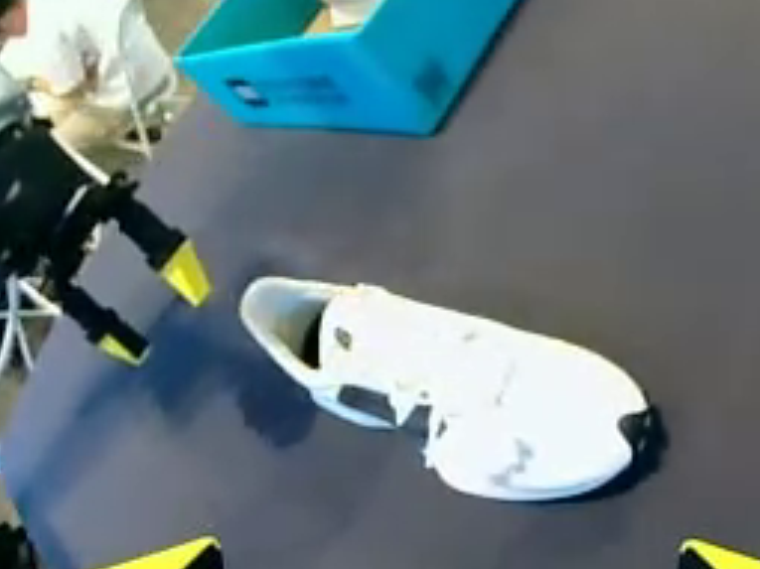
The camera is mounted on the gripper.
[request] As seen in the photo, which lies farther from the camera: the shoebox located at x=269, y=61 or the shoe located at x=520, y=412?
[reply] the shoebox
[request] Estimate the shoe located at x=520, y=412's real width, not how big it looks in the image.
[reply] 9.0 centimeters
